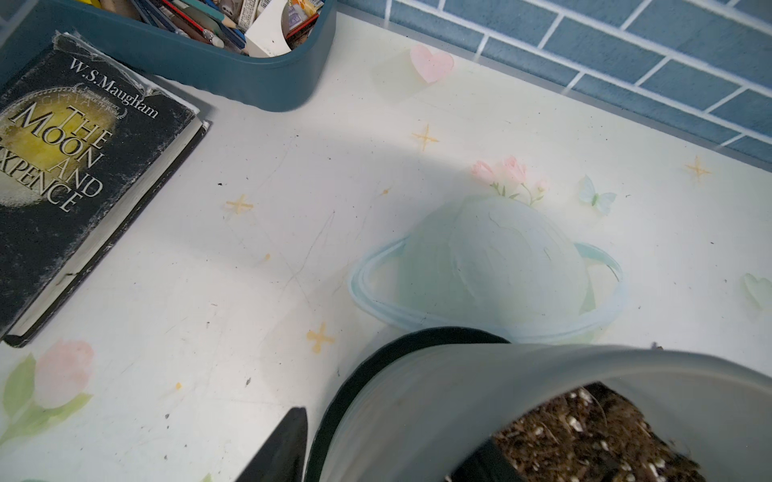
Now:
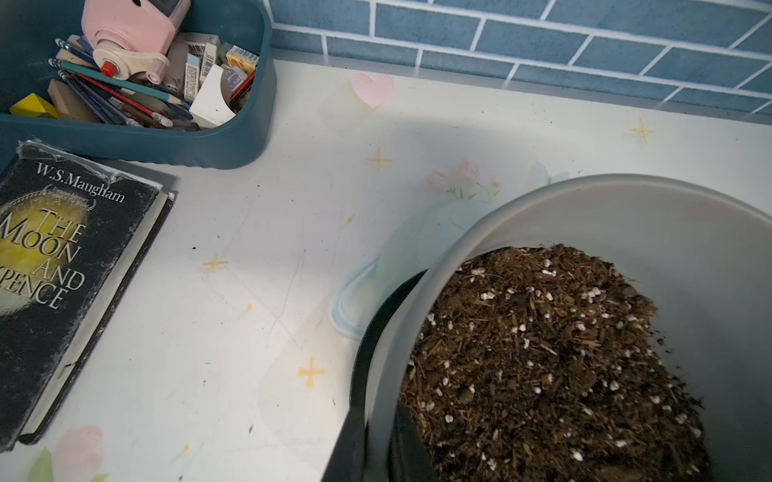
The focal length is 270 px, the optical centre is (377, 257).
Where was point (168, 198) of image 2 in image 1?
[202, 126]
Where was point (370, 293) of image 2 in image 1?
[394, 272]
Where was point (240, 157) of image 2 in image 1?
[284, 101]
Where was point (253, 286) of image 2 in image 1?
[275, 236]
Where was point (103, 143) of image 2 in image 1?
[146, 51]
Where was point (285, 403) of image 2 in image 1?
[289, 363]
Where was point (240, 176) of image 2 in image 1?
[280, 122]
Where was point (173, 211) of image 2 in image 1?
[205, 141]
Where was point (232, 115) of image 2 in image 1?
[287, 49]
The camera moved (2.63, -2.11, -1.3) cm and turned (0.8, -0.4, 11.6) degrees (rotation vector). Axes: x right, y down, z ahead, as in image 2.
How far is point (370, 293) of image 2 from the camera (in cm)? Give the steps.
In image 1: (394, 272)
Lens distortion: small
Corrected for the turn = (394, 272) rotated by (-0.8, 0.4, -11.6) degrees = (399, 272)
Shift in x = 399 - 370 = 29 px
Pixels from centre = 399 - 377 = 22 px
Depth = (focal length * move right - pixels from centre * move ahead) / shift = (270 * 2.63 - 22 * (-1.3)) / 29 = (710.1 - (-28.6)) / 29 = 738.7 / 29 = 25.5 cm
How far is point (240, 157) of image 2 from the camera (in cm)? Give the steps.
In image 1: (284, 101)
Lens distortion: small, but non-square pixels can throw off triangulation
Depth ~ 27.3 cm
